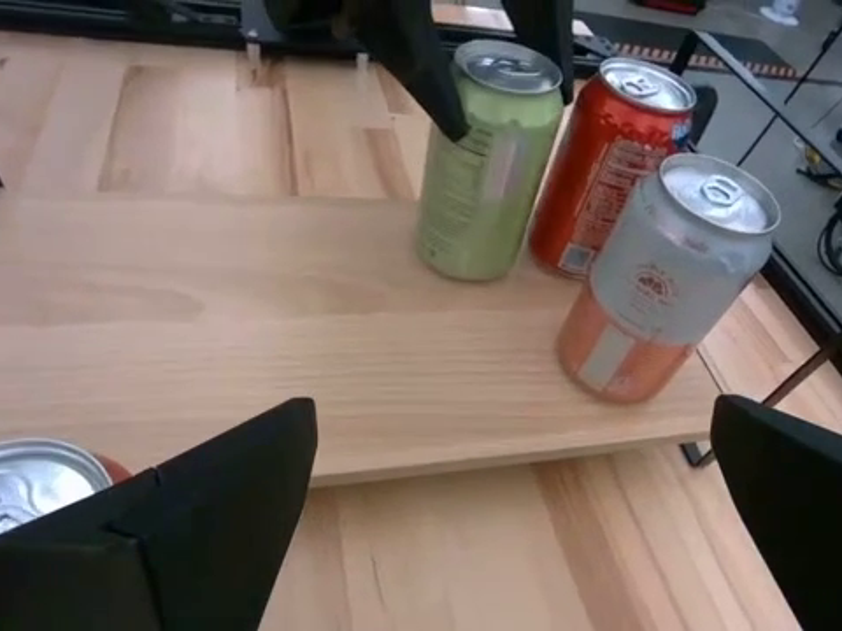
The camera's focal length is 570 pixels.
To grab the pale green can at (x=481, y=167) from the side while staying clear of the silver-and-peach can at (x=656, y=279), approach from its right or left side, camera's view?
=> Left
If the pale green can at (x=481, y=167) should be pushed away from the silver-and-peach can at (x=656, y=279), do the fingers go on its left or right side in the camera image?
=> Right
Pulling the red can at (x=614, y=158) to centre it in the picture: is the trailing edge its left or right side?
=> Right
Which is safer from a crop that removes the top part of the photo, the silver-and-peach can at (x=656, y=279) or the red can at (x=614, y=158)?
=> The silver-and-peach can
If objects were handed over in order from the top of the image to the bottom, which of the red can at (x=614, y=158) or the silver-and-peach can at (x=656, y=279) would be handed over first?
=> The red can
